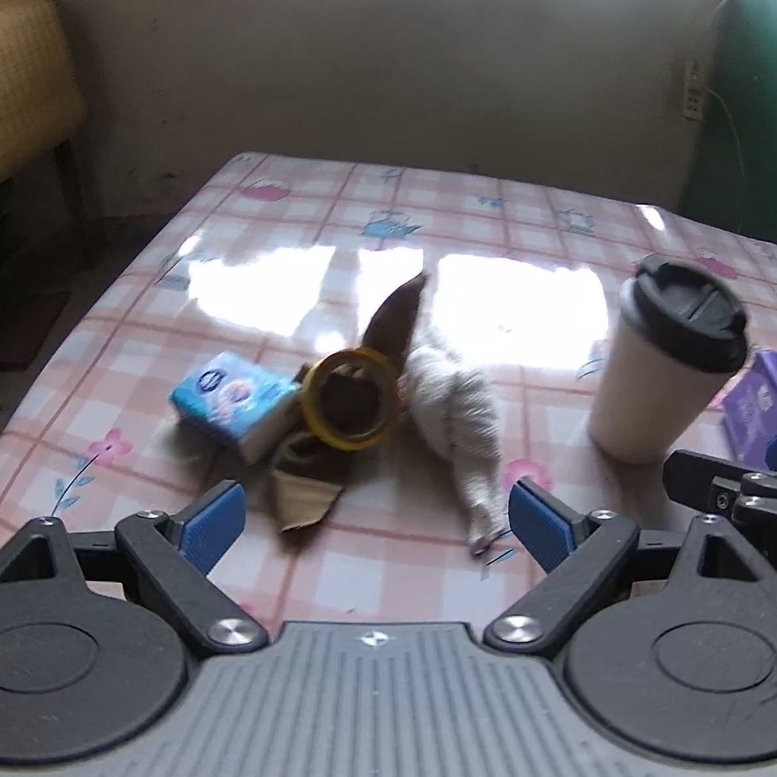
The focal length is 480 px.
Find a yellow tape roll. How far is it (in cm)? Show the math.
Position in the image: (371, 363)
Opposite edges: (342, 350), (358, 449)
Apparent size = sqrt((358 - 342)**2 + (449 - 350)**2) = 100 px
Real size ~ 5.8 cm
Depth = focal length * real size / apparent size = 480 * 5.8 / 100 = 27.8 cm
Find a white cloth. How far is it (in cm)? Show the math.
Position in the image: (453, 410)
Opposite edges: (433, 450), (498, 421)
Apparent size = sqrt((498 - 433)**2 + (450 - 421)**2) = 71 px
Real size ~ 4.2 cm
Depth = focal length * real size / apparent size = 480 * 4.2 / 71 = 28.4 cm
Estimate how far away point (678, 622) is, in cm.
5.3
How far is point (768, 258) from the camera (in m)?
0.518
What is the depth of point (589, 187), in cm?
110.3
